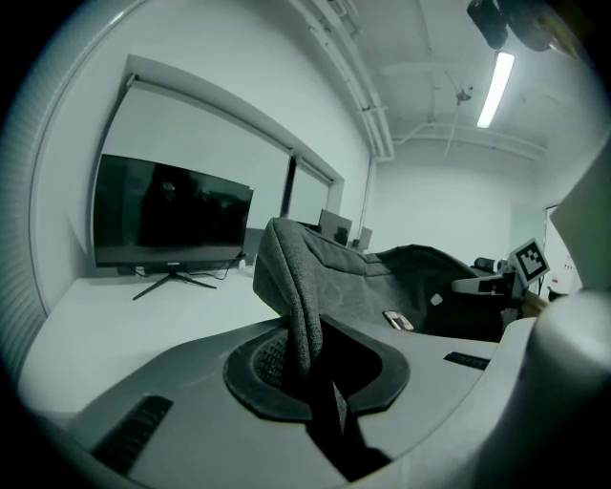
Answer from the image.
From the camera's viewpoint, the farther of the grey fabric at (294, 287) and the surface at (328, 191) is the surface at (328, 191).
